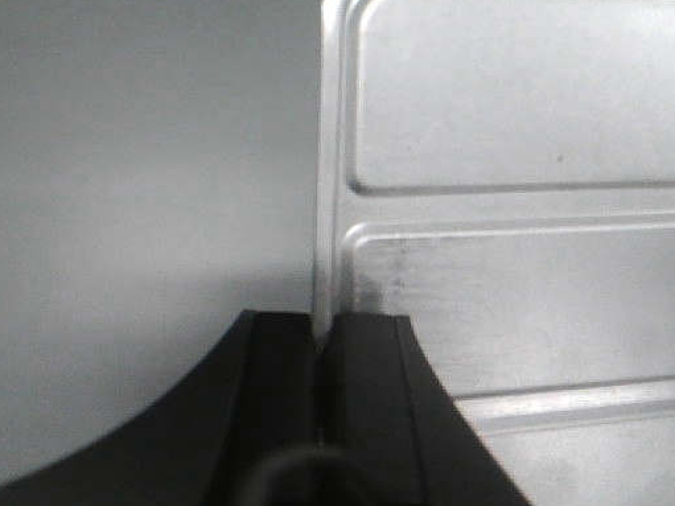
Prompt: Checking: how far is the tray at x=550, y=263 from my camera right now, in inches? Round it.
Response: 6 inches.

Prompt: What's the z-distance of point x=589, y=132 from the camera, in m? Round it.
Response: 0.14 meters.

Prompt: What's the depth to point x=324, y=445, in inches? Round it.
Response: 3 inches.

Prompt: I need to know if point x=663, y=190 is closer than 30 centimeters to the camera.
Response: Yes.

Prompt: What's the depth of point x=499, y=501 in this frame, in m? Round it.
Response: 0.07 meters.

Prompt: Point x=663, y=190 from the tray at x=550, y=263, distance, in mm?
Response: 32 millimeters.

